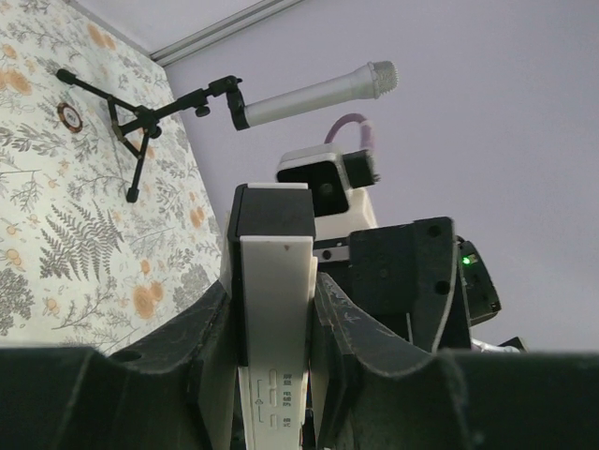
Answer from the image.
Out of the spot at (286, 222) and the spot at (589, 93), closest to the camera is the spot at (286, 222).
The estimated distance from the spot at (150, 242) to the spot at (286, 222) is 54.4 centimetres.
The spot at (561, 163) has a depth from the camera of 80.1 centimetres.
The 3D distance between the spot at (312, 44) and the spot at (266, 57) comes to 10.4 centimetres.
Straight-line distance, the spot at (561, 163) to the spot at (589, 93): 14.1 centimetres.
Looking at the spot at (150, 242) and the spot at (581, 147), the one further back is the spot at (581, 147).
